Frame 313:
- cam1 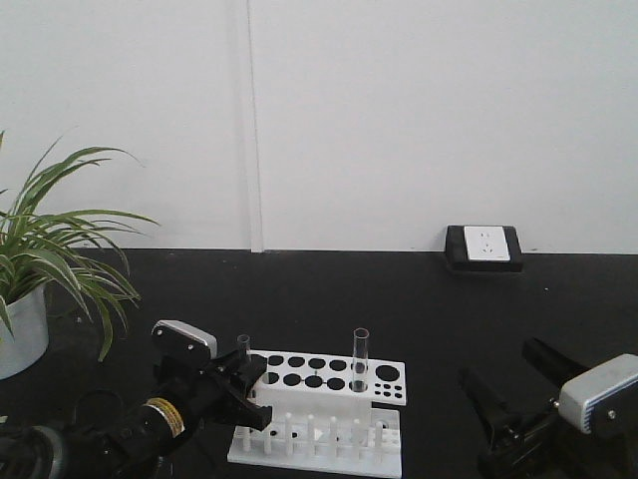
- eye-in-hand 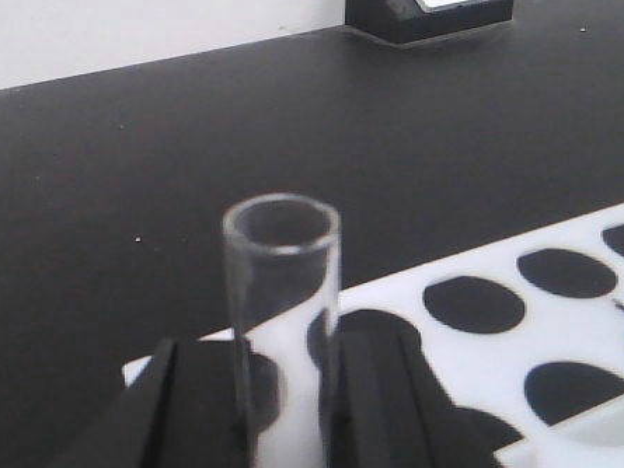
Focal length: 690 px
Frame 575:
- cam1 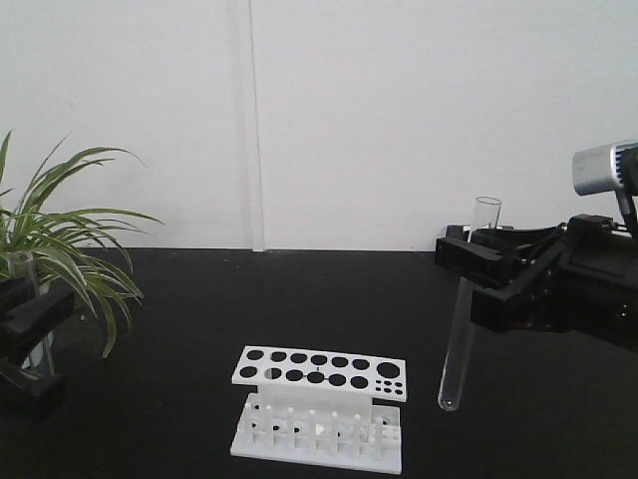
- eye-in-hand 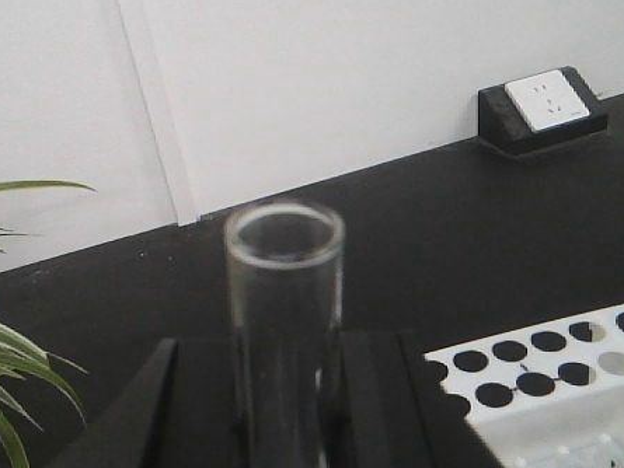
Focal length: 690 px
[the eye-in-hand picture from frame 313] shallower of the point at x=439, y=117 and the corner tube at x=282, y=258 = corner tube at x=282, y=258
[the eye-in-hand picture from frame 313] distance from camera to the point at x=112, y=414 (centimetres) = 9.0
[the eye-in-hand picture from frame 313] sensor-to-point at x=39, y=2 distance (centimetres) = 54.3
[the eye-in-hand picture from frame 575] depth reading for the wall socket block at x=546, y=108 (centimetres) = 93.4
